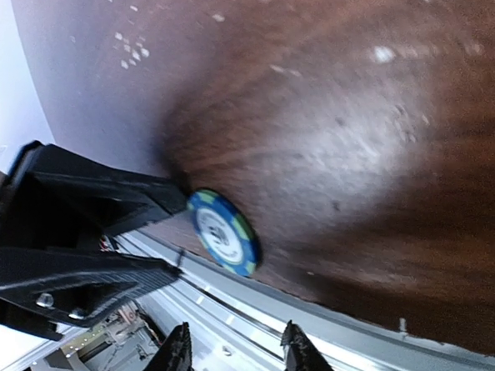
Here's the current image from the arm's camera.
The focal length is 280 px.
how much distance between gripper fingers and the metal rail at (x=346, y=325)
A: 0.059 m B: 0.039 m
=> B
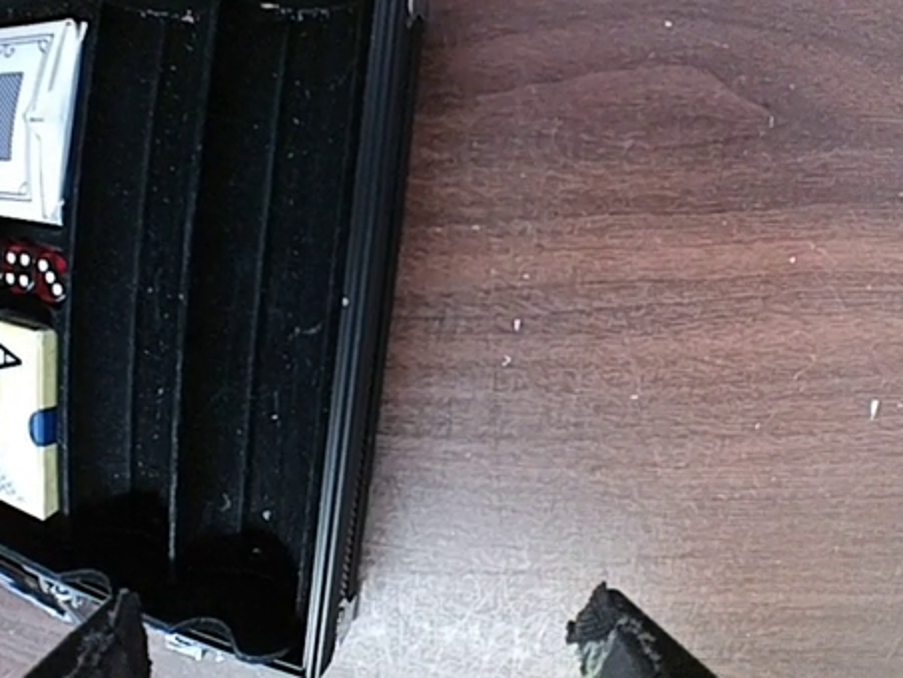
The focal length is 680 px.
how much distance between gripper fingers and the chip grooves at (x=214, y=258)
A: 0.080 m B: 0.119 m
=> B
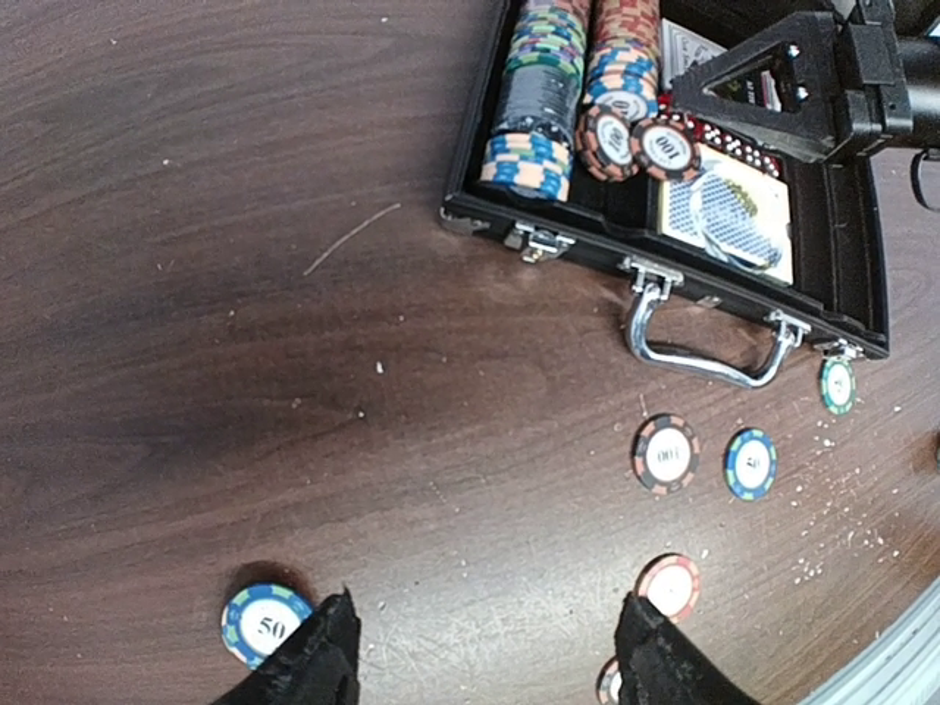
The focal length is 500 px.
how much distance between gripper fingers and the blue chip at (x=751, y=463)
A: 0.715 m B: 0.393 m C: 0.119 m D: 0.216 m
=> D
